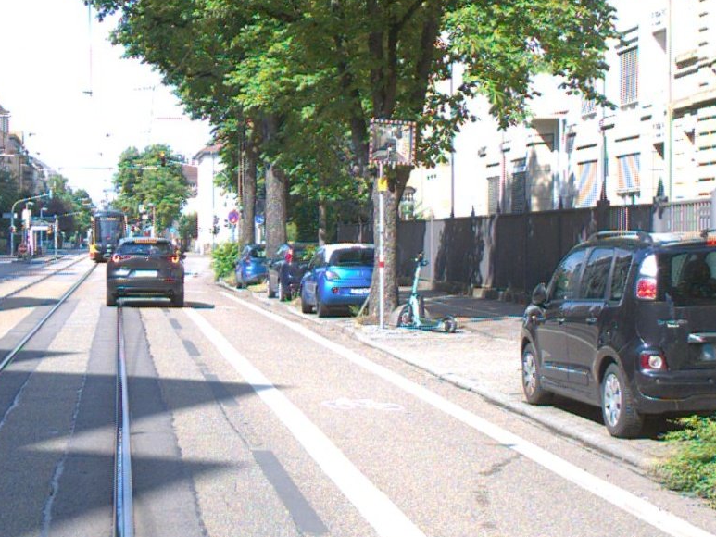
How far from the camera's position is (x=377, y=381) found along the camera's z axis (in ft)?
56.5

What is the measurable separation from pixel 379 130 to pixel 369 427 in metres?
13.3

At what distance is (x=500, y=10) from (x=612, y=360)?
1249 cm

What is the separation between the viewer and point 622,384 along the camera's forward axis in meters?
12.7

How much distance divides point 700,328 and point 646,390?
643 mm

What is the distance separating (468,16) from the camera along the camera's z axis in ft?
78.2

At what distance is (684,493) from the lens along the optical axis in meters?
10.2

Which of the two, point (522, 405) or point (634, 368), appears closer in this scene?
point (634, 368)

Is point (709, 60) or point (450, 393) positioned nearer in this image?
point (450, 393)

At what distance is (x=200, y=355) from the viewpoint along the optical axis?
66.3 feet

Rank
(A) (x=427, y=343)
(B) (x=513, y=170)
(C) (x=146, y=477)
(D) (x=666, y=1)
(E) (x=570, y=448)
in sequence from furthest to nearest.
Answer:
(B) (x=513, y=170)
(D) (x=666, y=1)
(A) (x=427, y=343)
(E) (x=570, y=448)
(C) (x=146, y=477)

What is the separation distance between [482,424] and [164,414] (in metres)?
2.82

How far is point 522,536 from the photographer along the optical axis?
8.46 m

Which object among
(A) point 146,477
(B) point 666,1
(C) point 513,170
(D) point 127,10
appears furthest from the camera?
(C) point 513,170

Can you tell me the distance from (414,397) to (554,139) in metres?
39.5

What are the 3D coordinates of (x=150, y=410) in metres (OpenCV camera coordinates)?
(-1.86, 1.22, 13.31)

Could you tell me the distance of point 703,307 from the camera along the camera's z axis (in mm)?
12299

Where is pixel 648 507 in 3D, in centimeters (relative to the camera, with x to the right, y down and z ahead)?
(179, 142, 956)

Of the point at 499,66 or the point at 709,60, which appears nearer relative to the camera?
the point at 499,66

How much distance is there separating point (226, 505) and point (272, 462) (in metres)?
1.92

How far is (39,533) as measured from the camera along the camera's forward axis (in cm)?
780

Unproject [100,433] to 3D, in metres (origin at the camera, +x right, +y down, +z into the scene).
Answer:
(-2.05, 1.26, 11.81)

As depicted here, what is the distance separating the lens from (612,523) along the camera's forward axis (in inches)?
354
